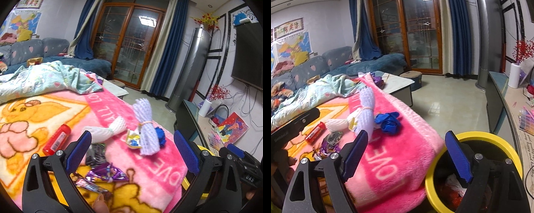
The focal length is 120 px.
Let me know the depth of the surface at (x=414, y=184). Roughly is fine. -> 0.2 metres
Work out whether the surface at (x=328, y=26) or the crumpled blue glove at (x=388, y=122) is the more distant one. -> the surface at (x=328, y=26)
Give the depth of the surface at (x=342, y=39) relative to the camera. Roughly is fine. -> 2.8 metres
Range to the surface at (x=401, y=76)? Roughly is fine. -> 1.8 metres
